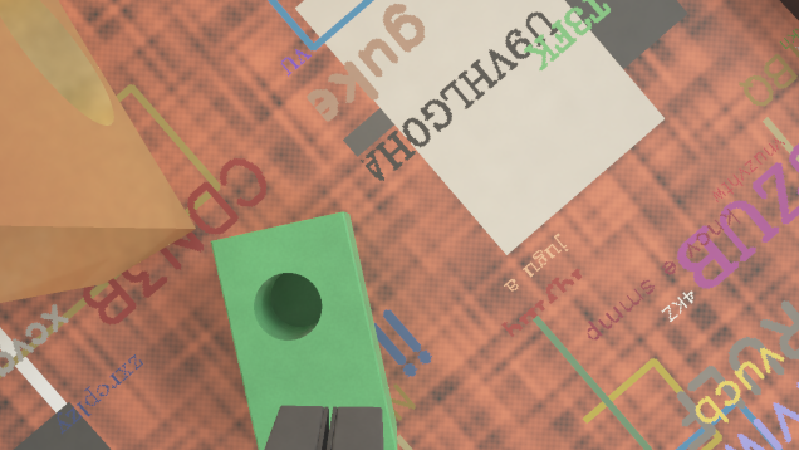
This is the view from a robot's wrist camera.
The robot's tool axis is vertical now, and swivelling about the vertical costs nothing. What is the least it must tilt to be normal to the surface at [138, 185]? 90°
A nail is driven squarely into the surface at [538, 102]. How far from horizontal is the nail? 90°
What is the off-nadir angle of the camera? 1°
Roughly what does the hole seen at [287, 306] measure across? 2 cm
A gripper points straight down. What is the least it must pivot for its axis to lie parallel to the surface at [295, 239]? 90°
